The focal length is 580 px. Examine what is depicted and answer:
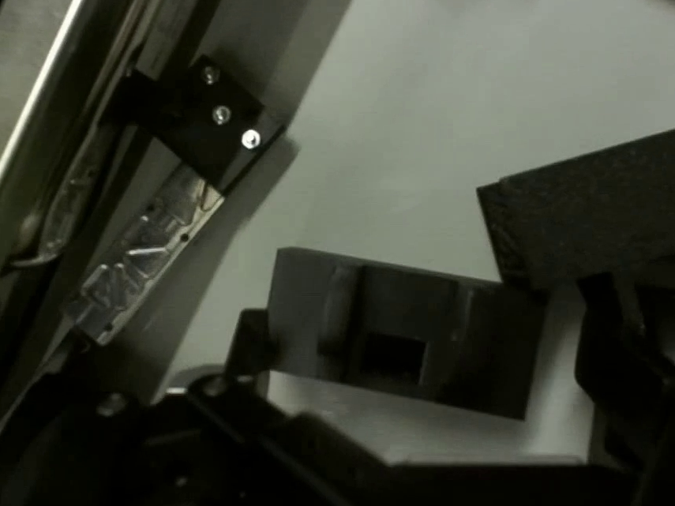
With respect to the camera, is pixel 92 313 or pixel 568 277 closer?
pixel 568 277

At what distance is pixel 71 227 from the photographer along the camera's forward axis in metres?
0.18

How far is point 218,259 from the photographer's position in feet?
0.64

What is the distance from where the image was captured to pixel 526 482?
9.3 cm

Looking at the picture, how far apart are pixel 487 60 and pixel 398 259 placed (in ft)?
0.23

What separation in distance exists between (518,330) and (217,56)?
13.0 centimetres

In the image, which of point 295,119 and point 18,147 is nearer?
point 18,147

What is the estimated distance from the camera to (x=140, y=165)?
0.640ft

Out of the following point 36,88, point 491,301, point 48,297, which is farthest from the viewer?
point 48,297

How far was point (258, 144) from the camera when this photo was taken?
0.588 feet

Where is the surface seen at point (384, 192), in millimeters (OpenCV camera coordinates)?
(16, -20, 192)

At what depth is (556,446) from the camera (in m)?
0.19

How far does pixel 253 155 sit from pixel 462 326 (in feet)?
0.27

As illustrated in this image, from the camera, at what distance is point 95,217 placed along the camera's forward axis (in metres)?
0.20

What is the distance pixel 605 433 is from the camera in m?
0.17

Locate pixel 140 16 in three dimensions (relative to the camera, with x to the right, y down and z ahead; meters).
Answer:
(-0.051, -0.061, 0.148)

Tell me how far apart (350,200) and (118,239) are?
0.08m

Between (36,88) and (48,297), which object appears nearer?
(36,88)

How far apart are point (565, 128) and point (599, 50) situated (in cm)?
2.6

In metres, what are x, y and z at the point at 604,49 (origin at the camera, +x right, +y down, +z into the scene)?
(0.083, -0.064, 0.184)

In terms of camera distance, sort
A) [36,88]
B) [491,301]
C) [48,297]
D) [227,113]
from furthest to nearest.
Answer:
1. [48,297]
2. [227,113]
3. [491,301]
4. [36,88]

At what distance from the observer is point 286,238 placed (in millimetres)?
195
